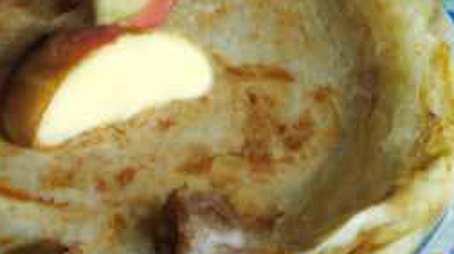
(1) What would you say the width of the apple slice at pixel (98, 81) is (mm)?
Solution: about 23 millimetres
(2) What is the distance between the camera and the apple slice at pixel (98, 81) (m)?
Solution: about 0.329 metres
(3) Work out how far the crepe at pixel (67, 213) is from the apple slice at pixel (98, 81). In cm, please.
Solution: about 3.1 centimetres
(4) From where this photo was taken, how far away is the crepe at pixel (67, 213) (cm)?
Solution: about 32.2 centimetres
